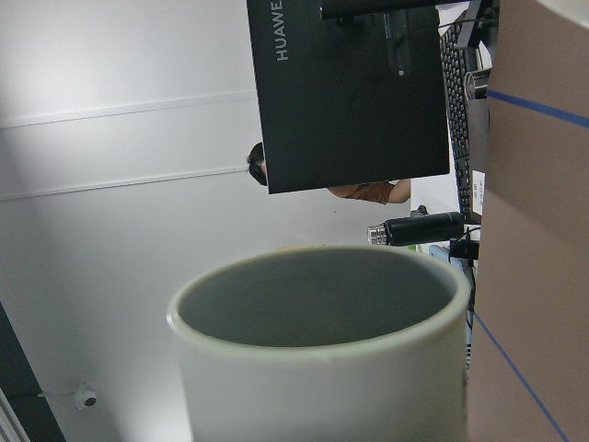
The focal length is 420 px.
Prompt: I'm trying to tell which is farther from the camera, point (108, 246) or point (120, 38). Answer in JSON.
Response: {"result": "point (108, 246)"}

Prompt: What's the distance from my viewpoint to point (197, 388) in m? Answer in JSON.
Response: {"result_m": 0.09}

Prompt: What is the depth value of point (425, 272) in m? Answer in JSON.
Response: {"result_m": 0.14}

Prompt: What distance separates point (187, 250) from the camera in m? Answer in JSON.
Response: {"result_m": 2.75}

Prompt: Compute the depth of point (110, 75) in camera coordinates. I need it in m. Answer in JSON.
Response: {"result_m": 2.36}

